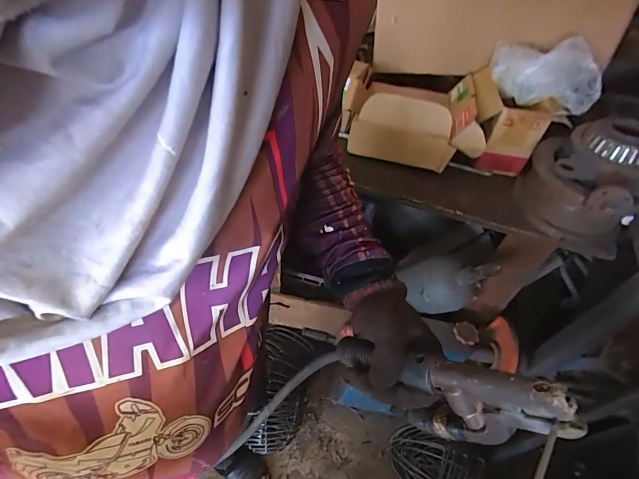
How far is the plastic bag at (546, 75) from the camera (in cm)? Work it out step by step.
Endpoints: (491, 75), (602, 75)
True span ≈ 22.7 cm
Span in pixels = 602 − 491 = 111 px
Focal length ≈ 370 px
Depth = focal length × true span / span in pixels = 370 × 22.7 / 111 = 75.7 cm
